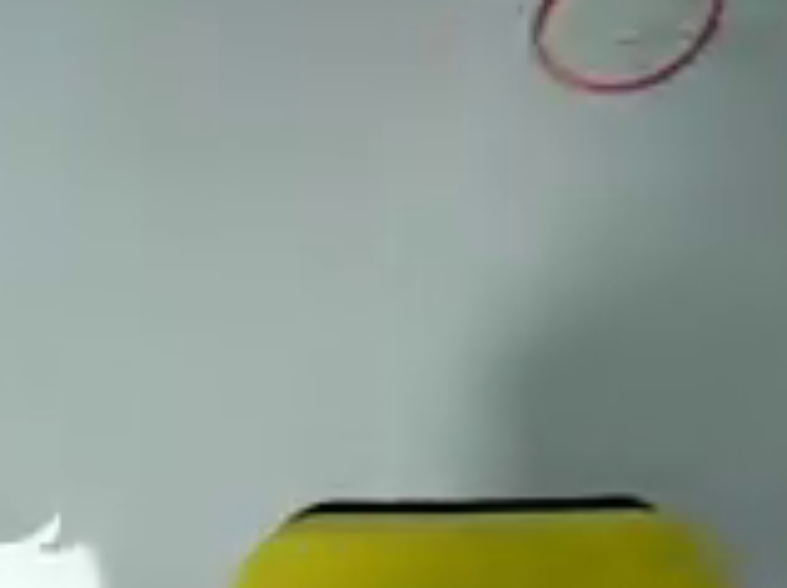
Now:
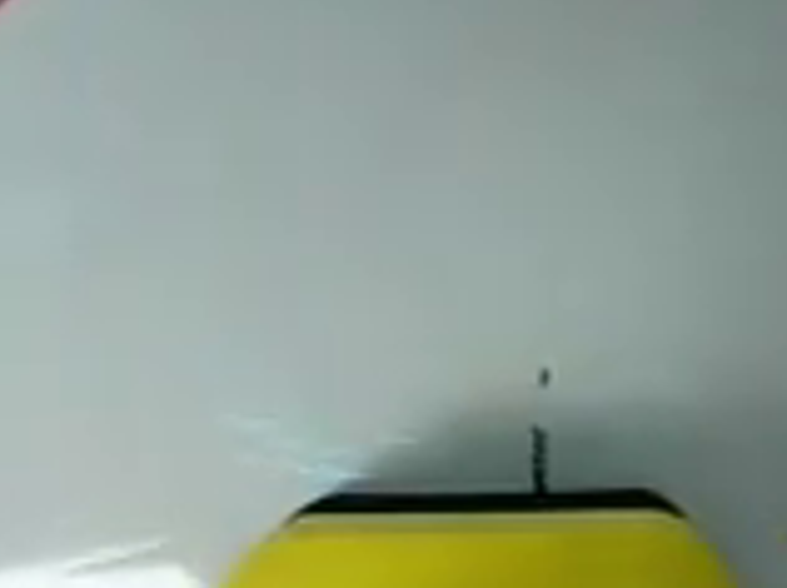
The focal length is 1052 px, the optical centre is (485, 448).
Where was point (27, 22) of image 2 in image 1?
[689, 98]
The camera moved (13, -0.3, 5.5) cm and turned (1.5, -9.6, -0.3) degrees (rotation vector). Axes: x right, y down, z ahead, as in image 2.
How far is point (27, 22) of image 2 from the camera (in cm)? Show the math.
In image 1: (689, 98)
Lens distortion: too large to triangulate
Estimated depth ≈ 12.3 cm
